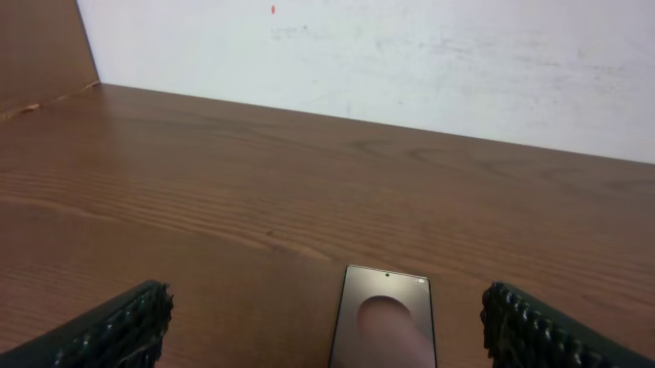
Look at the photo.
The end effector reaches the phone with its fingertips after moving 4.1 cm right, 14.6 cm down and 10.5 cm forward.
